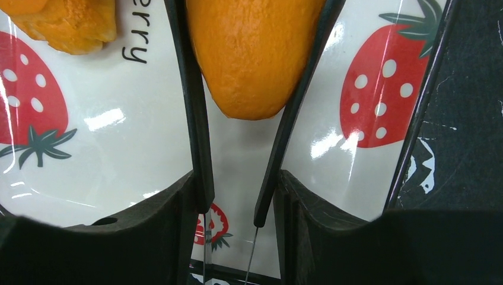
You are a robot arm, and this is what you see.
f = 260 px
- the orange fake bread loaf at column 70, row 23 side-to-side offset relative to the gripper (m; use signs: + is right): -0.078
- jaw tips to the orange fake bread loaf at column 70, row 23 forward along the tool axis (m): 0.042
